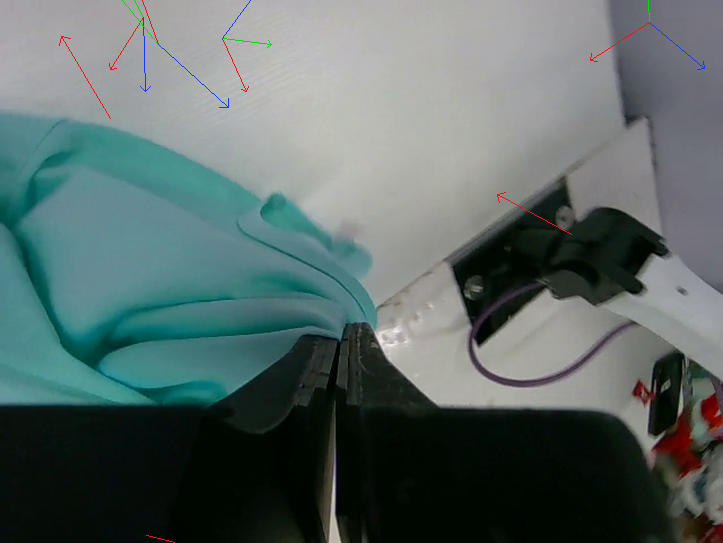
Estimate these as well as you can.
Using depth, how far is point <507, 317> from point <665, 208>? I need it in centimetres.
34.1

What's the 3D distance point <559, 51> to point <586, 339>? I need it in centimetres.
39.5

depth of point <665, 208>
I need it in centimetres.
66.4

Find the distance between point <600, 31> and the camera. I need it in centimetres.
53.6

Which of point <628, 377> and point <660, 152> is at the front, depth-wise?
point <660, 152>

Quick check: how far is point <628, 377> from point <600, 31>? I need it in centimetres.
53.2

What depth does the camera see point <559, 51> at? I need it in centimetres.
50.6

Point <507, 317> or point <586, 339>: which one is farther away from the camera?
point <586, 339>

